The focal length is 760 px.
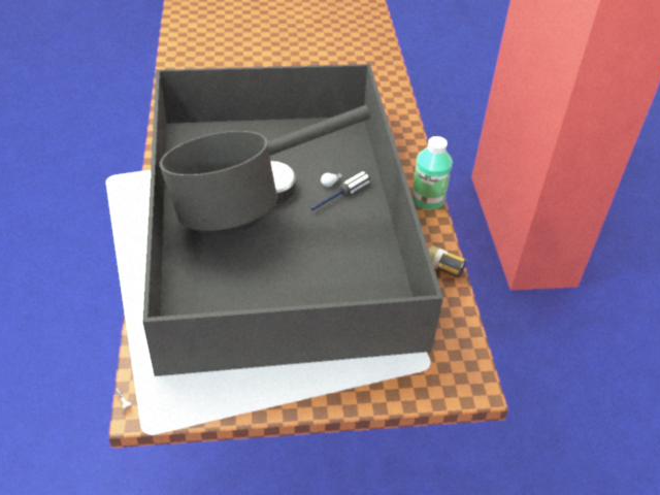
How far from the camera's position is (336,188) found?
1.36 m

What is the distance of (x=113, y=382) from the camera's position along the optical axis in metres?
2.09

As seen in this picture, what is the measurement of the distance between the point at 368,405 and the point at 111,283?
58.52 inches

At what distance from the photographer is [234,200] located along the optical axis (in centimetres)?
115.0

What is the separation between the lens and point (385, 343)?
1.09 metres

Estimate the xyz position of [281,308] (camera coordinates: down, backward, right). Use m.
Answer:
(0.081, -1.007, -0.065)

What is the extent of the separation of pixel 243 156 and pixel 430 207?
339mm

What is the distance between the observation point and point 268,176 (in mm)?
1188

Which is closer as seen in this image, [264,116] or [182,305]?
[182,305]

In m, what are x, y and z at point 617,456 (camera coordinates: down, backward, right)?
(0.554, -1.975, 0.762)

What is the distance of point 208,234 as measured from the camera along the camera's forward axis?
126.8 centimetres

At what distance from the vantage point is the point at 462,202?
2674 mm

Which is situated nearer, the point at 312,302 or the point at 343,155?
the point at 312,302

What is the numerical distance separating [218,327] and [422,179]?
480mm

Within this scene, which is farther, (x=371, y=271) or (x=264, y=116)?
(x=264, y=116)

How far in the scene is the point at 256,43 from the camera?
1.72 metres

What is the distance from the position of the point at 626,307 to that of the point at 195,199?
1674mm

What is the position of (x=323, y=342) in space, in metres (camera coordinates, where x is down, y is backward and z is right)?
(0.134, -1.065, -0.009)

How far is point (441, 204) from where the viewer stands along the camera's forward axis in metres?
1.35

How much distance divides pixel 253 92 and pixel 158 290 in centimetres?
49.3

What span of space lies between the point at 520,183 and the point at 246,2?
0.96 meters
